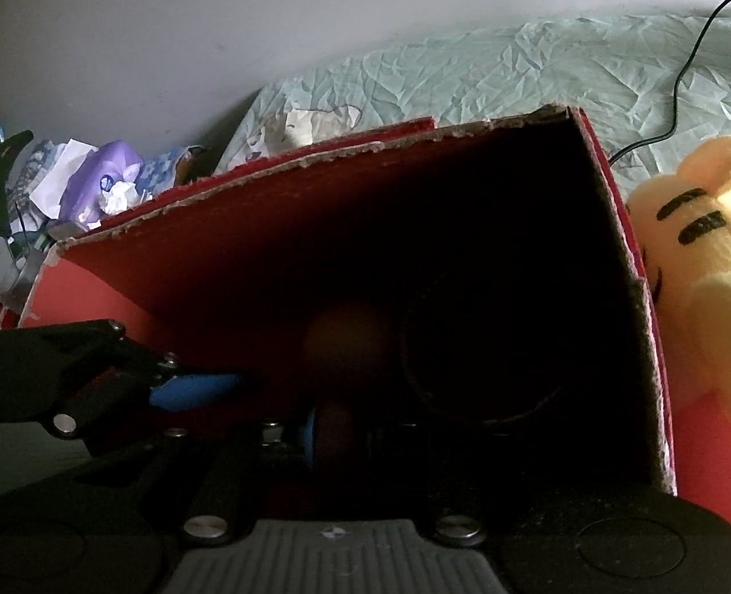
Operator: the depth at the spot at (450, 513) in m? Just the number.
Robot: 0.059
Operator: Tell me how far into the scene the dark round container at (483, 349) sits, measured from the camera. Answer in m. Just the number.
Robot: 0.184
Operator: What is the depth value of the crumpled pale green sheet at (507, 74) in m? Just the number.
Robot: 0.356
Operator: Distance of the red cardboard box at (243, 224) from the lens in m? Just the number.
Robot: 0.198
